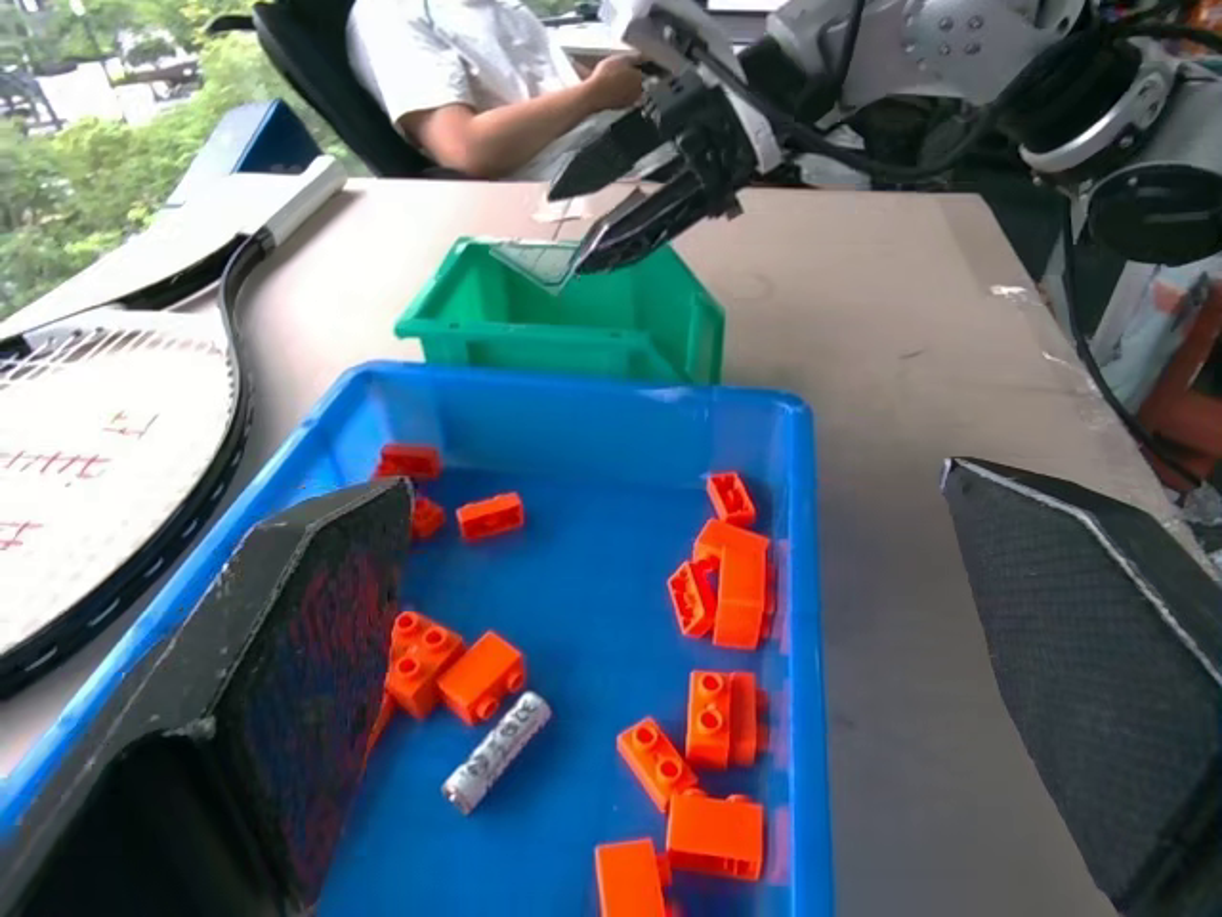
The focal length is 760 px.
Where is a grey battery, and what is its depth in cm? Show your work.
Pixel: (468, 784)
Endpoints: (453, 802), (543, 700)
Apparent size = √((543 - 453)² + (802 - 700)²) = 136 px
True size ≈ 4.5 cm
Distance = focal length × true size / apparent size = 760 × 4.5 / 136 = 25.1 cm
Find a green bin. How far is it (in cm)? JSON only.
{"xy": [596, 339], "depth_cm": 35.1}
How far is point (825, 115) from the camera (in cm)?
35.1
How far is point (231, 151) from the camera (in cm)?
103.9
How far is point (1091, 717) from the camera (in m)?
0.069
